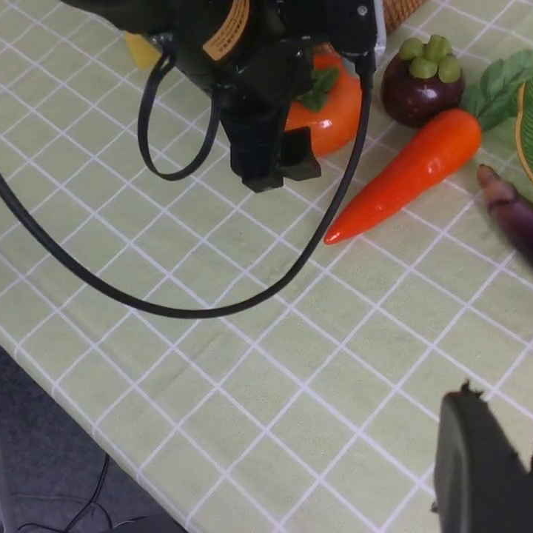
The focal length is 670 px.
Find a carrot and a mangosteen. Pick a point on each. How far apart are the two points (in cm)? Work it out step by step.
Carrot: pixel (403, 174), depth: about 49.8 cm
Mangosteen: pixel (417, 92), depth: about 51.6 cm
Gap in the image plane: about 6.7 cm
Depth gap = 51.6 - 49.8 = 1.8 cm
Distance = sqrt(gap in the image plane^2 + depth gap^2) = sqrt(6.7^2 + 1.8^2) = 6.9 cm
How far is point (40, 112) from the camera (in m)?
0.649
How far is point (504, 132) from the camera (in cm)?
53.7
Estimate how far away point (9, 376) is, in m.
1.392
